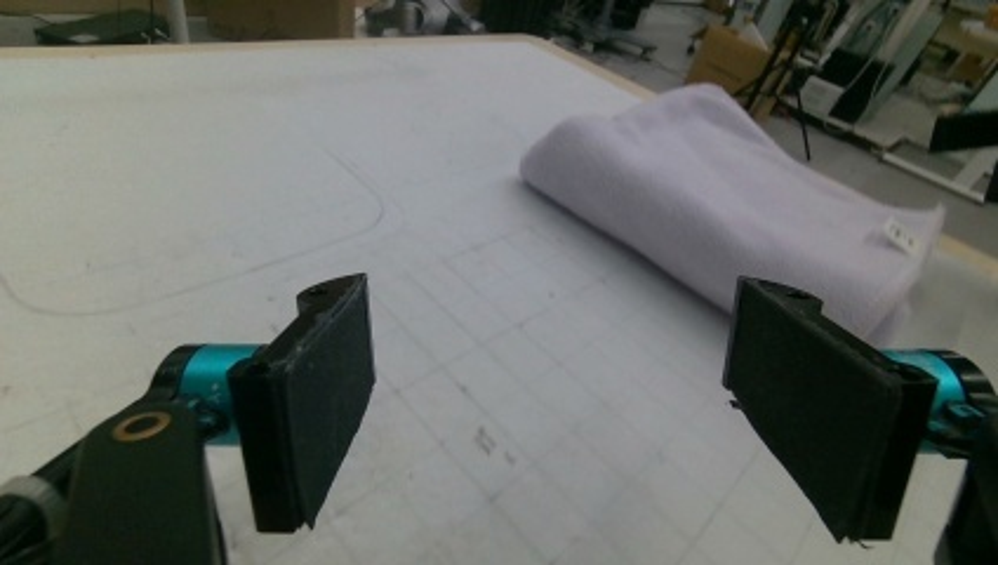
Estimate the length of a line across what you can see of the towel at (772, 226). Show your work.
Actual span ≈ 17.0 cm
Opposite edges: (572, 118), (905, 298)
Span in pixels = √((905 - 572)² + (298 - 118)²) = 379 px
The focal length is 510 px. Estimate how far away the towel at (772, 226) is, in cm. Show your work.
Distance = focal length · actual span / span in pixels = 510 · 17.0 / 379 = 22.9 cm
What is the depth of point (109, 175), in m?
0.227
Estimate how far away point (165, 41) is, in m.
1.822
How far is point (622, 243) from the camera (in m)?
0.277
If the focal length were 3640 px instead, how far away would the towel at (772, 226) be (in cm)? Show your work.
Distance = focal length · actual span / span in pixels = 3640 · 17.0 / 379 = 163.3 cm
